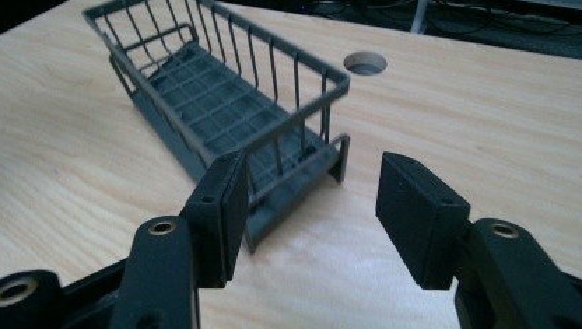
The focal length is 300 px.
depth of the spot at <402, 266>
About 20.4 cm.
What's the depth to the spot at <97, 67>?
About 38.9 cm.
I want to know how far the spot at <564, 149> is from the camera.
About 25.6 cm.
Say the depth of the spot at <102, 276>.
About 6.5 cm.
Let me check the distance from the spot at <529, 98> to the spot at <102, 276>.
About 37.0 cm.
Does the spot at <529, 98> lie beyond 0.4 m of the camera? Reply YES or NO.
NO.
